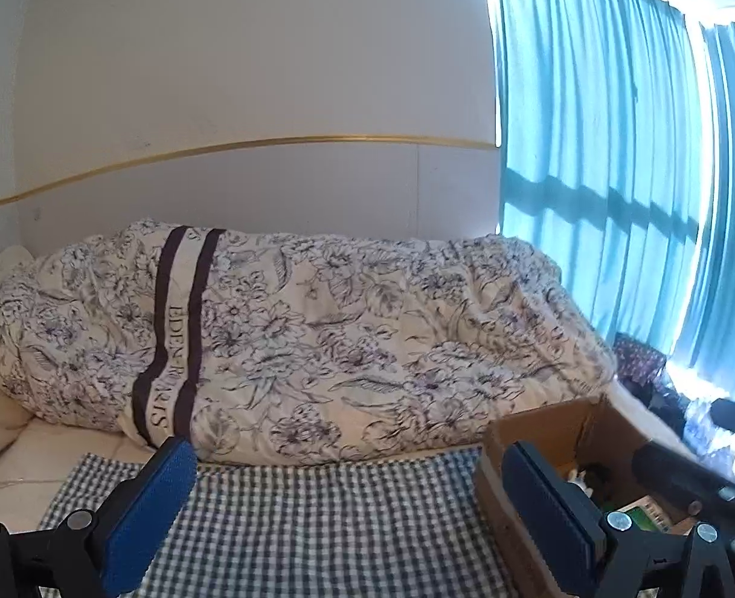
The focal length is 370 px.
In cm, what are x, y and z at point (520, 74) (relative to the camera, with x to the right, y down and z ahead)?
(64.1, -94.7, 125.6)

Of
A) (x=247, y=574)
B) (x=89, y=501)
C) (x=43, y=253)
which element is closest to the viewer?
(x=247, y=574)

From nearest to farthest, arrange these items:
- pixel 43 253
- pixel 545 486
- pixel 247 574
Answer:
pixel 545 486
pixel 247 574
pixel 43 253

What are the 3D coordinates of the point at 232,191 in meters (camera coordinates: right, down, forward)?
(-0.472, -0.391, 1.229)

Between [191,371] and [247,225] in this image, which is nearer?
[191,371]

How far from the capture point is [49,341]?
60.3cm

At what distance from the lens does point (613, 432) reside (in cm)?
46.8

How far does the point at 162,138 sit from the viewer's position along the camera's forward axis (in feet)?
3.74

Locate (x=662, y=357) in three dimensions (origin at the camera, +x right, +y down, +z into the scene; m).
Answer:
(1.753, 0.288, 1.673)

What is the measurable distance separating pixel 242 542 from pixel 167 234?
2.469ft

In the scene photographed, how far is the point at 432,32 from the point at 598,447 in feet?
4.59

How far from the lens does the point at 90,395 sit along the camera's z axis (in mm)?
554

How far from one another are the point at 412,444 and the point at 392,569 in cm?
24.1

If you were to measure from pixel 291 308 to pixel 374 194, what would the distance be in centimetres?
63.4

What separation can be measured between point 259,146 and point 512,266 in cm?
92.1

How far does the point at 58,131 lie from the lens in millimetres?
1033

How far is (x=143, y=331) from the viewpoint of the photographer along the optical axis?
0.78 m

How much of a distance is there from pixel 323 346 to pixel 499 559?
0.54 m

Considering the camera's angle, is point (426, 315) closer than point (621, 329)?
Yes

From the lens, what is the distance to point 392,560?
0.41 metres

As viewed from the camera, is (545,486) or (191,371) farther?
(191,371)

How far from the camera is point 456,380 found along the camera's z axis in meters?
0.69

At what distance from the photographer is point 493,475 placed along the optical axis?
17.36 inches
